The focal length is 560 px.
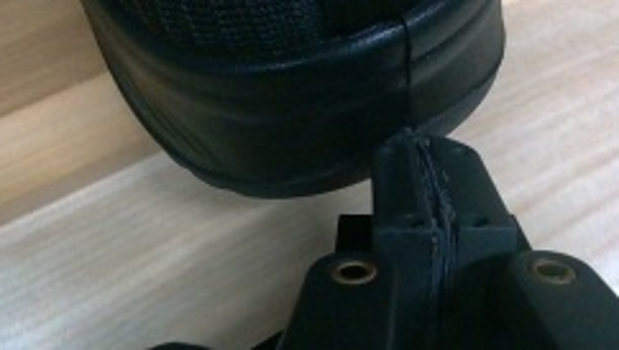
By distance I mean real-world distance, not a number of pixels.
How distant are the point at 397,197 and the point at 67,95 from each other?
92 millimetres

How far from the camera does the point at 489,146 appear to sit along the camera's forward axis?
0.445 ft

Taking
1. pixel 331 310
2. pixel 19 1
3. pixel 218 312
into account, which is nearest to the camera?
pixel 331 310

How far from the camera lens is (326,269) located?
7.4 centimetres

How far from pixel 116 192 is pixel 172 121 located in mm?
32

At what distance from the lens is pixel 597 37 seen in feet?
0.474

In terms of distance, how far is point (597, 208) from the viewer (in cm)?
12.9

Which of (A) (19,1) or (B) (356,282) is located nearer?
(B) (356,282)

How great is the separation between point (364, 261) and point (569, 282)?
27 millimetres

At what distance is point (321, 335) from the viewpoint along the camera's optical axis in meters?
0.063

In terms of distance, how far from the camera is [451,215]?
80mm

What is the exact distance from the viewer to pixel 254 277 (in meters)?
0.128

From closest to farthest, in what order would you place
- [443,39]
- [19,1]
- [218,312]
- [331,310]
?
[331,310]
[443,39]
[218,312]
[19,1]

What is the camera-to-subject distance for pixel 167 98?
0.108 meters

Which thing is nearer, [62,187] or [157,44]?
[157,44]

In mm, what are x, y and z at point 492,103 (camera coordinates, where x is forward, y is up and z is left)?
(139, 19, -48)

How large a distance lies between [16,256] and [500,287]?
0.359ft

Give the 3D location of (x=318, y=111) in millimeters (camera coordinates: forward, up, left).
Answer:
(91, 11, -2)

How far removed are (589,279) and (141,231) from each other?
0.099 meters

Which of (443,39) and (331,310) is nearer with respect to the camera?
(331,310)

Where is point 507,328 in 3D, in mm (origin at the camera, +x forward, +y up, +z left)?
(72, -20, -26)

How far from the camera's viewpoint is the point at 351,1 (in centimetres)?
9.2

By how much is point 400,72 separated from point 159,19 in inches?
1.62
